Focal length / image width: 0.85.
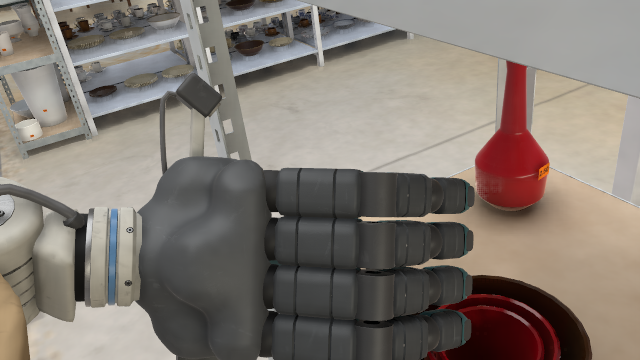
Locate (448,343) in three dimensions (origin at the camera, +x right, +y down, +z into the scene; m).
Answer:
(0.079, 0.101, 0.337)

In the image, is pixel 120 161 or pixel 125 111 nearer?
pixel 120 161

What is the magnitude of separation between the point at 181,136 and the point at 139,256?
336.1cm

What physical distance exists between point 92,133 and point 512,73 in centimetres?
358.4

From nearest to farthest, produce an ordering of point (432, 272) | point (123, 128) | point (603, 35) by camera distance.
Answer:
1. point (603, 35)
2. point (432, 272)
3. point (123, 128)

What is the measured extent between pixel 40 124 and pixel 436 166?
268.3 cm

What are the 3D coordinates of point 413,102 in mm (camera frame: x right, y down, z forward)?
(610, -506, 3568)

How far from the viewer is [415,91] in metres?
3.725

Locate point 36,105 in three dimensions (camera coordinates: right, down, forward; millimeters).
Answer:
(-1883, -495, 3630)

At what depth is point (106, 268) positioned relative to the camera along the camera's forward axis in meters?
0.307

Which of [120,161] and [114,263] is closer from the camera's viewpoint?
[114,263]

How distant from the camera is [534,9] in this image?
168 millimetres

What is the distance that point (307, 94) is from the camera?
392.8 centimetres

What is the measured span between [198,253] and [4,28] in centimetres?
418.6

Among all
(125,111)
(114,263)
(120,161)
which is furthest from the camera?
(125,111)

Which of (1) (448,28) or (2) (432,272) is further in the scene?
(2) (432,272)

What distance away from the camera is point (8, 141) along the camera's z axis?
3.864 m

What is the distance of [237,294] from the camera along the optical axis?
0.302 meters

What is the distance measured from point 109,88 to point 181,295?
13.573ft

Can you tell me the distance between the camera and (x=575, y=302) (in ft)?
1.821

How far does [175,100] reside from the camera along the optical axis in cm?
416.3

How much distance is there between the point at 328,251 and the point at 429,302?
0.075 meters

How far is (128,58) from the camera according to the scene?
5360 millimetres
